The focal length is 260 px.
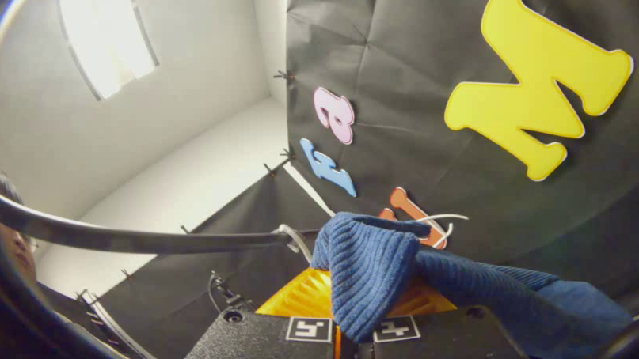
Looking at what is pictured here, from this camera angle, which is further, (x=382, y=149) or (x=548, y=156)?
(x=382, y=149)

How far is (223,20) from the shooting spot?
1560mm

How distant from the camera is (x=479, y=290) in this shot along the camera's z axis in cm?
9.5

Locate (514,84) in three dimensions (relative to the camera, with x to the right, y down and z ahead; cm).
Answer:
(35.0, -18.6, 33.0)

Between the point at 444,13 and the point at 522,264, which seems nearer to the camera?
the point at 444,13

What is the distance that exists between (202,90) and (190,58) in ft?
1.226

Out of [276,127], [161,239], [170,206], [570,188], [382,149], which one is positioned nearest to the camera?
[161,239]

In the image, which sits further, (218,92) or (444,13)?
(218,92)

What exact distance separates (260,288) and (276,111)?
6.252 ft

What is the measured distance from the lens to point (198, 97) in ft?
6.456

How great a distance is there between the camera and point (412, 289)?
0.318 feet

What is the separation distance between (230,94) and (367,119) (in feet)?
6.151

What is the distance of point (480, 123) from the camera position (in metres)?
0.439

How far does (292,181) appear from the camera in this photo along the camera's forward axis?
141.9 centimetres

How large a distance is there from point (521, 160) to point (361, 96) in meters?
0.505

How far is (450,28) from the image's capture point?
0.376m

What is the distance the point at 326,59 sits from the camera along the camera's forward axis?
2.525ft

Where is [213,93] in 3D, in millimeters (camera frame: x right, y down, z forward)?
(-986, -834, 2048)

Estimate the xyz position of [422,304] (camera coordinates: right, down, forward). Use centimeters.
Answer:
(3.9, 6.0, 8.7)

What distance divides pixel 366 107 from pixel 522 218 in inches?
22.45

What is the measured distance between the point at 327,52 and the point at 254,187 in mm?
947

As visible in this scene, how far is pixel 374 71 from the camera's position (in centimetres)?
63.2

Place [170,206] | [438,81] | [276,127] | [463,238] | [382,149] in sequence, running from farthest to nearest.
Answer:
[276,127], [170,206], [382,149], [463,238], [438,81]
